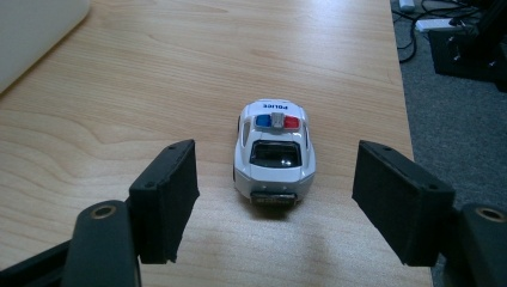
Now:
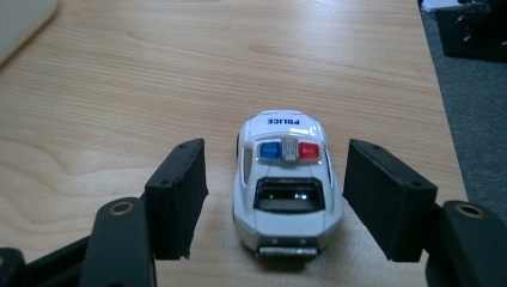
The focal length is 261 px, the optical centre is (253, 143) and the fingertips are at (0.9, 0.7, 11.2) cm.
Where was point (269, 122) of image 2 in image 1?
[264, 106]
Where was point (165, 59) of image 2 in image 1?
[180, 57]
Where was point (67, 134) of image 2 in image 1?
[99, 113]
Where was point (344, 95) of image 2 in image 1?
[326, 91]
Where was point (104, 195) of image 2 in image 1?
[131, 159]
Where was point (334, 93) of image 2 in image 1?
[317, 90]
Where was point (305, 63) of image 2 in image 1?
[296, 66]
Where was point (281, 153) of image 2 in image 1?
[271, 122]
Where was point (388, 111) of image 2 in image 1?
[360, 106]
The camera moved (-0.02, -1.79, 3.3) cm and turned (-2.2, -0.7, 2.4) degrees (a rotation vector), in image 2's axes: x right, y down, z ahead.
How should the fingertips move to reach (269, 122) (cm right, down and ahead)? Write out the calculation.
Same point in image 1: (264, 106)
Lens distortion: small
With the camera's turn undone = (264, 106) rotated by (2.2, 0.7, -2.4) degrees = (265, 95)
Shift in y = 95 − 122 = -27 px
Pixels from centre = 95 − 143 = -48 px
Depth = (focal length × move down − pixels from centre × move ahead) ÷ shift = (261 × (-1.79) − (-48) × 3.3) ÷ (-27) = (-467.19 − (-158.4)) ÷ (-27) = -308.79 ÷ (-27) = 11.4 cm
Right of the camera = (x − centre x) × depth ÷ focal length = (269 − 253) × 11.4 ÷ 261 = 0.7 cm
Down from the camera = (y − centre y) × depth ÷ focal length = (122 − 143) × 11.4 ÷ 261 = -0.9 cm
Offset = (right, down, depth) − fingertips = (0.7, -0.9, 11.4) − (0.9, 0.7, 11.2) = (-0.2, -1.6, 0.2) cm
Would the fingertips close on that exact spot? maybe
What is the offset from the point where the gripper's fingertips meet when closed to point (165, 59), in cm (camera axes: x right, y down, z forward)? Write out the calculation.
Same point in image 1: (180, 57)
Lens distortion: small
With the camera's turn undone = (180, 57) rotated by (2.2, 0.7, -2.4) degrees = (179, 49)
Shift in x = 179 − 165 = 14 px
Pixels from centre = 179 − 253 = -74 px
Depth = (focal length × move right − pixels from centre × move ahead) ÷ shift = (261 × (-0.02) − (-74) × 3.3) ÷ 14 = (-5.22 − (-244.2)) ÷ 14 = 238.98 ÷ 14 = 17.1 cm
Right of the camera = (x − centre x) × depth ÷ focal length = (165 − 253) × 17.1 ÷ 261 = -5.8 cm
Down from the camera = (y − centre y) × depth ÷ focal length = (59 − 143) × 17.1 ÷ 261 = -5.5 cm
Offset = (right, down, depth) − fingertips = (-5.8, -5.5, 17.1) − (0.9, 0.7, 11.2) = (-6.7, -6.2, 5.9) cm
Would the fingertips close on that exact spot? no
